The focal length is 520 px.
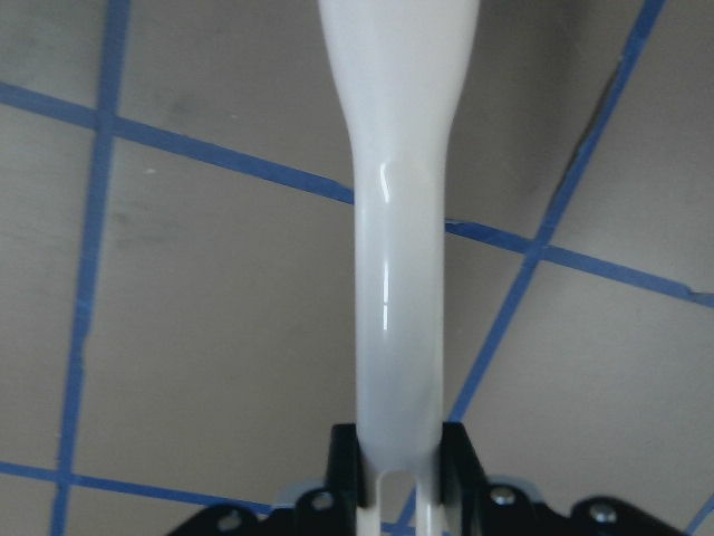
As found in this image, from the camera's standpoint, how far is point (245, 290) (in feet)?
0.96

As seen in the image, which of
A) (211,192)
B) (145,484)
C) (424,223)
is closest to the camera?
(424,223)

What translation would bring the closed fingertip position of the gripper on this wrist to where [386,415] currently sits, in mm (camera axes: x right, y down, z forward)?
(-5, -20, -23)

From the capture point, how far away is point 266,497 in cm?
36.2

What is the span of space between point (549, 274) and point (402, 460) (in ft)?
0.66

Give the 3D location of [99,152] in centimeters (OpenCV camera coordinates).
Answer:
(-13.1, -5.6, 25.5)

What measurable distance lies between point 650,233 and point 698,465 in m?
0.21

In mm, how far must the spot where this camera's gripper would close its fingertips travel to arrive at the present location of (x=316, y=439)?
197

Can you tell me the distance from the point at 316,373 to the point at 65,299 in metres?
0.15

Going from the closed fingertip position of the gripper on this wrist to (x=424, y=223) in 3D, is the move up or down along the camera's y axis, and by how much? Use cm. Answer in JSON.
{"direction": "up", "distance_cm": 7.0}

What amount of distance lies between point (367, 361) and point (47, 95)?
21.1cm

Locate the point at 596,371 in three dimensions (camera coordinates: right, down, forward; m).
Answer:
(0.153, 0.070, 0.338)

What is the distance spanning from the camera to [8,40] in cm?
23.1

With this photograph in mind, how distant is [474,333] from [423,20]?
22.6 cm

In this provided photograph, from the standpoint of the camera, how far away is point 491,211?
11.24 inches

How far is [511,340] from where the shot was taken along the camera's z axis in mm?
322

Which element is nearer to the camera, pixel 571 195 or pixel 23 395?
pixel 571 195

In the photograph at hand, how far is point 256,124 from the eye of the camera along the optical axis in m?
0.26

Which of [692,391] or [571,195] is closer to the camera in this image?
[571,195]

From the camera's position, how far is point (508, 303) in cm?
31.1

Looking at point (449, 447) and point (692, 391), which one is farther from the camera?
point (692, 391)

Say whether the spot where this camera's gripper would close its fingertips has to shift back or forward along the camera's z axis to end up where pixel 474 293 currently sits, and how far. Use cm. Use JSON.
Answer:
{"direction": "forward", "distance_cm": 14.7}

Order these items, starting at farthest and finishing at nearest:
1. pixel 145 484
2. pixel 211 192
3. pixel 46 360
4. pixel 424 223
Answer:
1. pixel 145 484
2. pixel 46 360
3. pixel 211 192
4. pixel 424 223

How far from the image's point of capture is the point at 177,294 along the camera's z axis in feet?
0.95

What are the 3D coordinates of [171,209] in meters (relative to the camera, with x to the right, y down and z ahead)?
(-0.101, -0.029, 0.270)

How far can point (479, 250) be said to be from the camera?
0.29 metres

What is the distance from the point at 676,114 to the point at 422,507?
244mm
